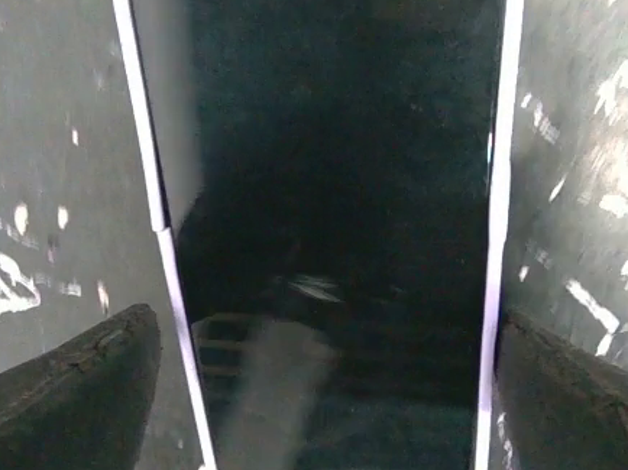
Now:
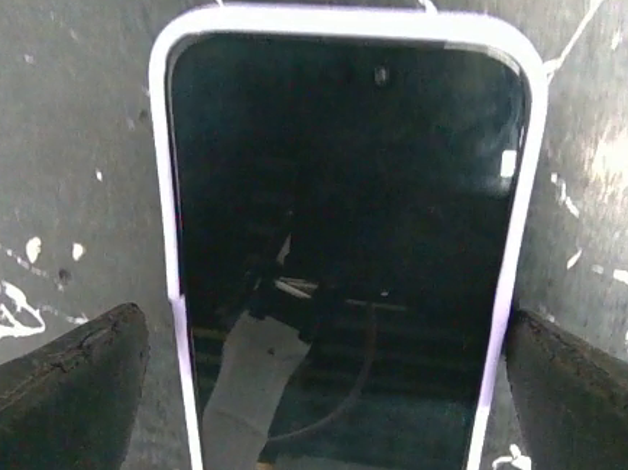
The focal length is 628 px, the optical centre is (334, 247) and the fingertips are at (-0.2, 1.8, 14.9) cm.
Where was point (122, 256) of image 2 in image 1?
[105, 218]
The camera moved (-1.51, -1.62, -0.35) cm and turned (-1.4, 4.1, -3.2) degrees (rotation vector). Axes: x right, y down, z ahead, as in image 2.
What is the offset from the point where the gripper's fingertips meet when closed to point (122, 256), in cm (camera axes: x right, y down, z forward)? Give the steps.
Match in image 1: (105, 218)
Lens distortion: small
Without the rotation = (105, 218) rotated by (1.4, -4.1, 3.2) degrees = (55, 187)
Shift in y = 187 - 256 = -69 px
Pixels from centre = 187 - 247 = -60 px
Depth = (focal length · move down - pixels from centre · move ahead) / shift = (628 · (-1.62) - (-60) · (-0.35)) / (-69) = (-1017.36 - 21) / (-69) = -1038.36 / (-69) = 15.0 cm
Right of the camera = (x - centre x) · depth / focal length = (122 - 334) · 15.0 / 628 = -5.1 cm
Down from the camera = (y - centre y) · depth / focal length = (256 - 247) · 15.0 / 628 = 0.2 cm
Offset = (right, down, depth) - fingertips = (-5.1, 0.2, 15.0) - (-0.2, 1.8, 14.9) = (-4.9, -1.6, 0.1) cm
Is that point where the fingertips would close? maybe
